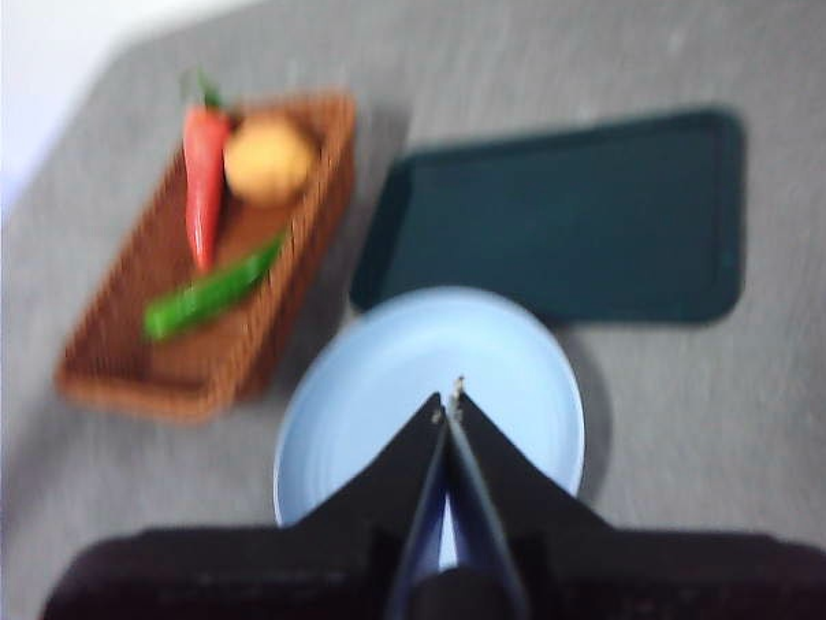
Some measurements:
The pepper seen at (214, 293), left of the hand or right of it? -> Left
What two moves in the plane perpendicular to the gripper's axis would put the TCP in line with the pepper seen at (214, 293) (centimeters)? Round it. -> Left by 19 centimeters, down by 11 centimeters
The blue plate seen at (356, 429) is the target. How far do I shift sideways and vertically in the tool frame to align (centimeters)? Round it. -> Left by 6 centimeters, down by 17 centimeters
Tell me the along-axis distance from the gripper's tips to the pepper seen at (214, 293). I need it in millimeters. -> 344 millimeters
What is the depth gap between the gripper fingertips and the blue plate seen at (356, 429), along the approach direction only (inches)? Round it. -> 9 inches
